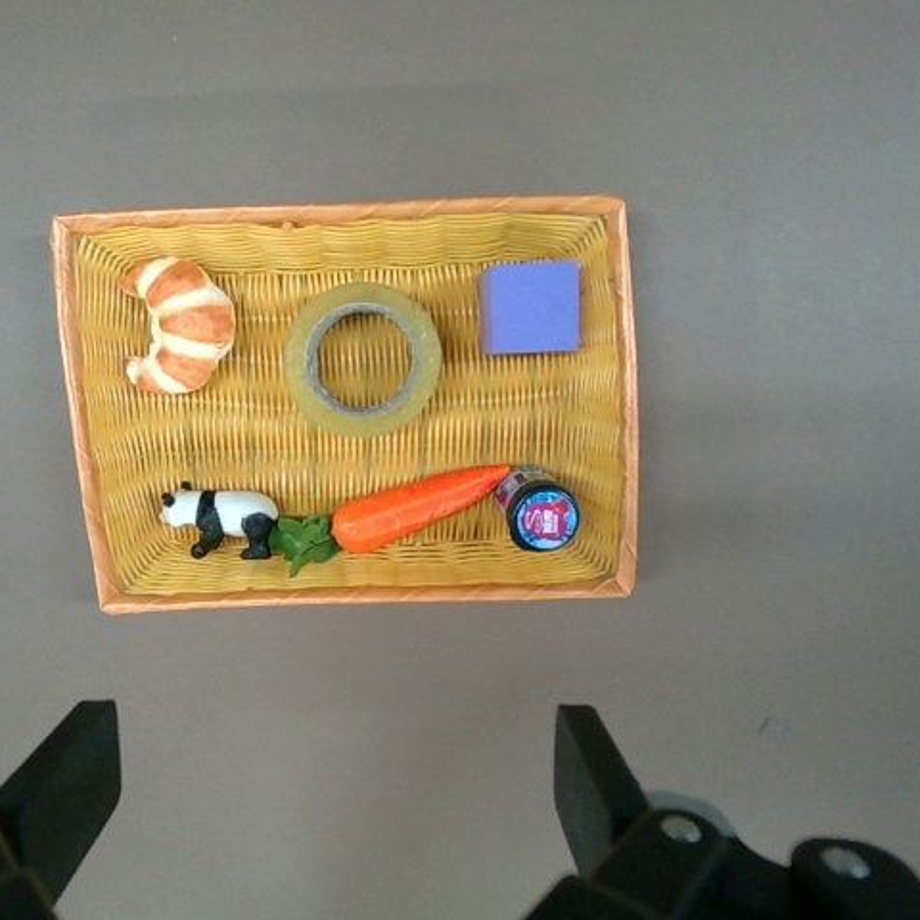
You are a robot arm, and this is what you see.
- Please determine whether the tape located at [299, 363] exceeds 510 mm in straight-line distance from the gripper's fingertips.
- No
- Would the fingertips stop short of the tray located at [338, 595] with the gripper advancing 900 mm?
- No
